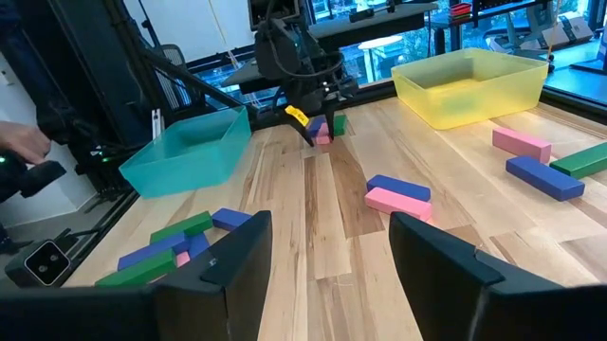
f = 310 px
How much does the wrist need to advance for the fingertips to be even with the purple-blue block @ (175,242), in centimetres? 20.5 cm.
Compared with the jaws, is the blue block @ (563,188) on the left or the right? Right.
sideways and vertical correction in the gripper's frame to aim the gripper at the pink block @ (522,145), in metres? Right: 0.249 m / down: 0.047 m.
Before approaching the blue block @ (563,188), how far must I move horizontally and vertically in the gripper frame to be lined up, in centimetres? Right: 23.8 cm / down: 6.6 cm.
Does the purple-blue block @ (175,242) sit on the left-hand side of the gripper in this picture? Yep.
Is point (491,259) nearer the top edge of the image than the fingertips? Nope.
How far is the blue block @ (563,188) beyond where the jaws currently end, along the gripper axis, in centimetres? 18.0 cm.
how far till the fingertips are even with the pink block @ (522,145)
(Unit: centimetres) 26.8 cm.
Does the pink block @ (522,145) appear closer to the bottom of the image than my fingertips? Nope.
